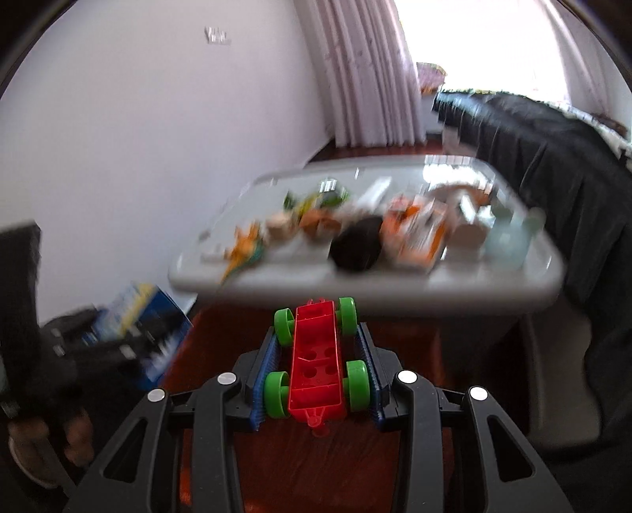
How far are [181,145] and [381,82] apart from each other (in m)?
1.730

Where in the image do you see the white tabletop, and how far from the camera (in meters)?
(394,287), 0.256 meters

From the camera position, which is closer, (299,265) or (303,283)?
(303,283)

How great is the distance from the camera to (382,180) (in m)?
0.490

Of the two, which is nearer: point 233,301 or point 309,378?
point 309,378

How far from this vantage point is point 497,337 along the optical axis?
12.55 inches

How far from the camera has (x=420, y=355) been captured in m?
0.260

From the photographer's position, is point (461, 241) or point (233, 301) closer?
point (461, 241)

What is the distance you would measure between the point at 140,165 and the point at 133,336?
641 millimetres

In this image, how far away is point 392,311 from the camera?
25.8cm

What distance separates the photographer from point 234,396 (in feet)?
0.230

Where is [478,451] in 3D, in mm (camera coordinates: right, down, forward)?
(42, 46, 40)

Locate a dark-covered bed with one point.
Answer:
(560, 166)

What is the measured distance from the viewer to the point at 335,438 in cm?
40.8

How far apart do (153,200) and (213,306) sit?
456 millimetres

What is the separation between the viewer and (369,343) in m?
0.095

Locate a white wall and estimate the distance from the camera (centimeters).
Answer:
(138, 138), 46.5 centimeters

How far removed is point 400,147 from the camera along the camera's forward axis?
72.41 inches

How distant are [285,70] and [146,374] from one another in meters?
1.724

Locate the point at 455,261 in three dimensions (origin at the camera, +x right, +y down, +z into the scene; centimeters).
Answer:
(17.1, -1.5, 27.0)
